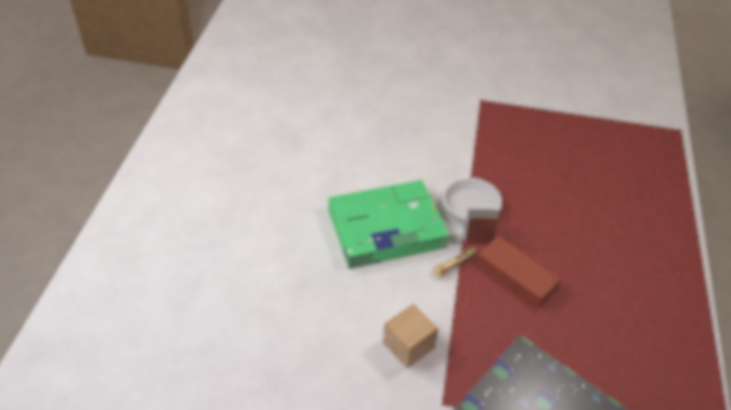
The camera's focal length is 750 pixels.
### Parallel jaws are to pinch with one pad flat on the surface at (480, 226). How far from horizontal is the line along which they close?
2 degrees

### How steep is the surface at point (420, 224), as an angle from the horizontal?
0 degrees

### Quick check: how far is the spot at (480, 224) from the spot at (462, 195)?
11 centimetres

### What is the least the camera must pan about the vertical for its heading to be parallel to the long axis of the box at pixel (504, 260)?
47 degrees

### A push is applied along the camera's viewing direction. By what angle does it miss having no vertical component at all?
47 degrees

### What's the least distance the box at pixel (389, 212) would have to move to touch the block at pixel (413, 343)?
11 centimetres

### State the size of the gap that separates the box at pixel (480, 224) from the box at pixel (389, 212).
3 centimetres

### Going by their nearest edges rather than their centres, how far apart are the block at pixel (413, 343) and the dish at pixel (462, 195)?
19 centimetres

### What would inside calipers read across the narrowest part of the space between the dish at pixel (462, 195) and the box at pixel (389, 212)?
2 centimetres

